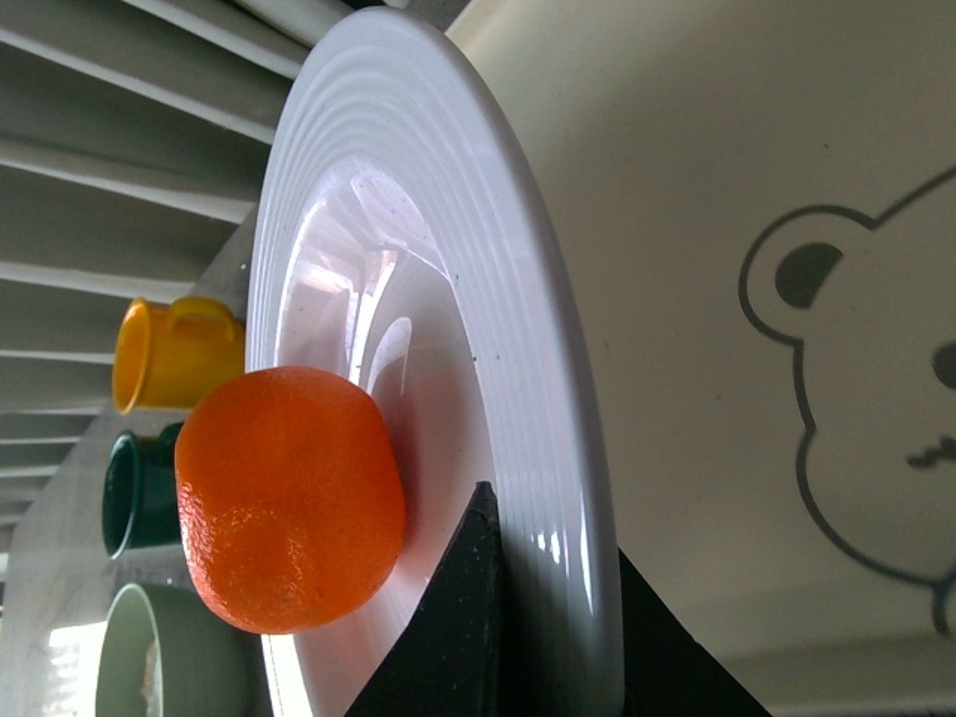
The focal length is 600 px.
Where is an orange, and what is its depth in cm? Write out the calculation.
Position in the image: (287, 471)
Endpoints: (263, 371), (314, 624)
Size in the image = √((314 - 263)² + (624 - 371)²) = 258 px
True size ≈ 6.4 cm
Depth = focal length × true size / size in the image = 600 × 6.4 / 258 = 14.9 cm
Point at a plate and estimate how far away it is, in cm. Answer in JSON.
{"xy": [410, 277], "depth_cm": 15.3}
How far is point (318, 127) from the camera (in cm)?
14.3
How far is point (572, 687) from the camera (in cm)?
6.5
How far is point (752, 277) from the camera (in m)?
0.155
